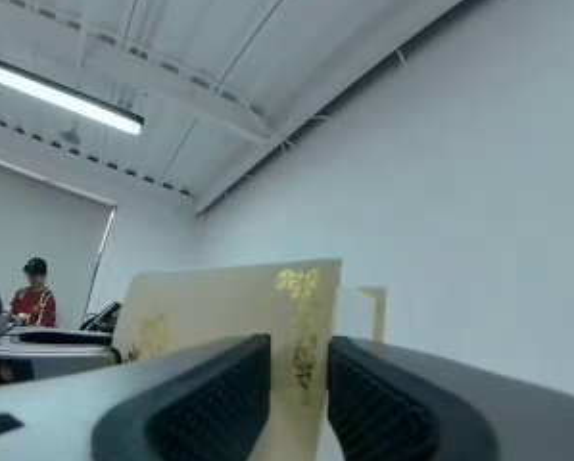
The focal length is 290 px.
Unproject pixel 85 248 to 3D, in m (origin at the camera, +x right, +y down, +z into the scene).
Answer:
(-2.350, 0.249, 3.060)

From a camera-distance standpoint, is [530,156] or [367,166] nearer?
[530,156]

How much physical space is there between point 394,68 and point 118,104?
2.176m

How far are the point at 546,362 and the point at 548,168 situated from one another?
582 millimetres

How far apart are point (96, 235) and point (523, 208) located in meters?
3.856

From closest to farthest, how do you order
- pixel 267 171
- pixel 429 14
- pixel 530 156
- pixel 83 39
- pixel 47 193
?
pixel 530 156
pixel 429 14
pixel 83 39
pixel 267 171
pixel 47 193

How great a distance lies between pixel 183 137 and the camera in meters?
2.525

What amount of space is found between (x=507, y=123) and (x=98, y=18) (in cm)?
227.1

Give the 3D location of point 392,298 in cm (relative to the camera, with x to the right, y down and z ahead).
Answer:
(42.0, 27.9, 111.4)

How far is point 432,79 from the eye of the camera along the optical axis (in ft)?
3.847

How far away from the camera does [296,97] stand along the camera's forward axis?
1.939m

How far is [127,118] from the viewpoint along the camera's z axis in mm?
1775

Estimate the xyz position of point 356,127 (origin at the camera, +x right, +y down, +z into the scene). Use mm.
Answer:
(400, -595, 1586)

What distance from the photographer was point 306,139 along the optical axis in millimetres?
2040

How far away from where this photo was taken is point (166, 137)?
2540mm

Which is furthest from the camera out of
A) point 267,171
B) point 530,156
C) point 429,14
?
point 267,171

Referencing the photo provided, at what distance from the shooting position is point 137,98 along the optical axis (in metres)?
2.068

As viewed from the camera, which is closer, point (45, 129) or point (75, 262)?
point (45, 129)

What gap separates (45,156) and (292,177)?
300.8 cm

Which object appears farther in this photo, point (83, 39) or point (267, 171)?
point (267, 171)

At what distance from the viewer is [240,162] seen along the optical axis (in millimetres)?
2519

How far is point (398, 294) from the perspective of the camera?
109.8cm

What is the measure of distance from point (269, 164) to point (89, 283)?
2491 millimetres
